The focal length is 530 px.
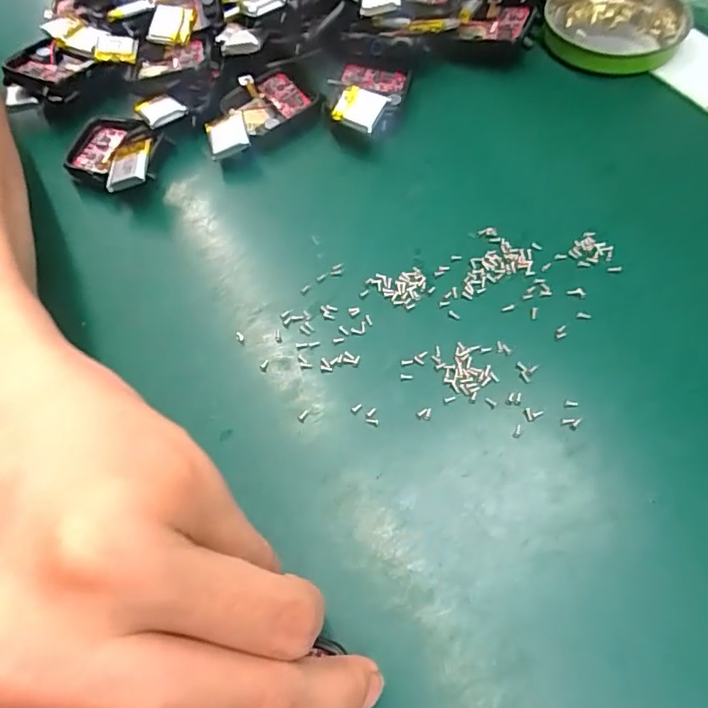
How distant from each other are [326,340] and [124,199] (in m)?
0.13

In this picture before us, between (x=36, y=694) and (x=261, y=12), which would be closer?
(x=36, y=694)

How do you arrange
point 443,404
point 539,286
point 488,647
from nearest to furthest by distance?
point 488,647 < point 443,404 < point 539,286

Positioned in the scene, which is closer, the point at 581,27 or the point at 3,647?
the point at 3,647

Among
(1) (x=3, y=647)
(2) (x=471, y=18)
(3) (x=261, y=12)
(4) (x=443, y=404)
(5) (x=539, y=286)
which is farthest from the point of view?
(2) (x=471, y=18)

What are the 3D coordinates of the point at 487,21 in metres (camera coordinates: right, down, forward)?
(0.067, -0.166, 0.285)

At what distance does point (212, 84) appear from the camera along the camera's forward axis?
26.9cm

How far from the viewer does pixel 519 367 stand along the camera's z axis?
193 mm

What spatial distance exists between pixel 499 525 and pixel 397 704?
0.07 metres

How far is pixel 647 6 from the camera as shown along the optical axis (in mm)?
295

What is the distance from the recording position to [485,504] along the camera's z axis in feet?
0.61

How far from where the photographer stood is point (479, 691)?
5.70 inches

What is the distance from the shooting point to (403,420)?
0.19 metres

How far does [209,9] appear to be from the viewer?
0.28 meters

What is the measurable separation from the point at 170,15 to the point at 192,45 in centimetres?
1.8

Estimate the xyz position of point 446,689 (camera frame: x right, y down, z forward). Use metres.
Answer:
(0.026, 0.095, 0.145)

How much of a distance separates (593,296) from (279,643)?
169 mm

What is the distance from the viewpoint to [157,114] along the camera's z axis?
254 millimetres

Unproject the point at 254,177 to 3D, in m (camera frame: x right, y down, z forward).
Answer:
(-0.047, -0.082, 0.256)

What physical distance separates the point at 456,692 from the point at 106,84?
0.996ft

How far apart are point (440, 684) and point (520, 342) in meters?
0.12

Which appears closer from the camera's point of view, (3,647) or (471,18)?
(3,647)

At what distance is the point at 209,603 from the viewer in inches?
3.67
